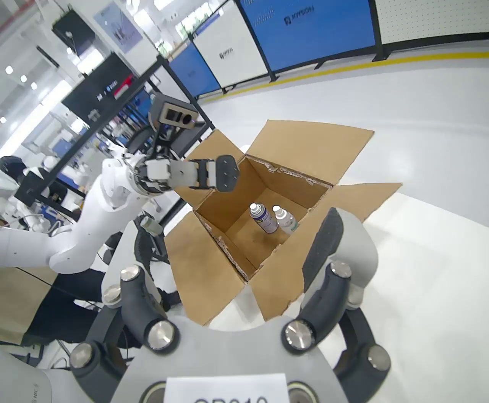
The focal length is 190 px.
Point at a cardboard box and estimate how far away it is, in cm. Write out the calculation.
Location: (294, 164)
Endpoints: (180, 295), (336, 125)
Apparent span = √((336 − 180)² + (295 − 125)²) = 231 px
Actual span ≈ 46.8 cm
Depth = focal length × actual span / apparent span = 190 × 46.8 / 231 = 38.5 cm
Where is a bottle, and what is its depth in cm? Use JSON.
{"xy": [258, 211], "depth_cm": 47.2}
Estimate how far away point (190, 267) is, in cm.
39.2
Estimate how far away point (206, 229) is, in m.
0.451
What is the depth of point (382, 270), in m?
0.341
